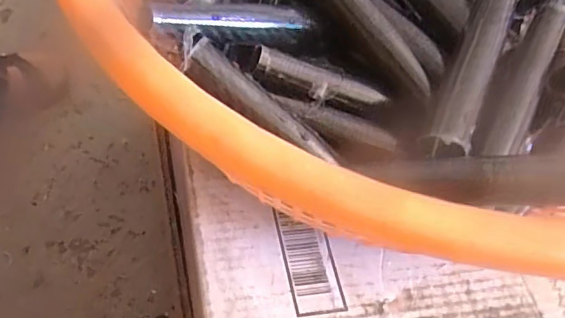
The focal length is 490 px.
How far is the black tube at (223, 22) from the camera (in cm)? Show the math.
Opposite edges: (150, 16), (317, 27)
Actual size ≈ 9.2 cm
Size in the image = sqrt((317 - 150)^2 + (27 - 16)^2) = 167 px
Depth = focal length * actual size / size in the image = 490 * 9.2 / 167 = 27.0 cm
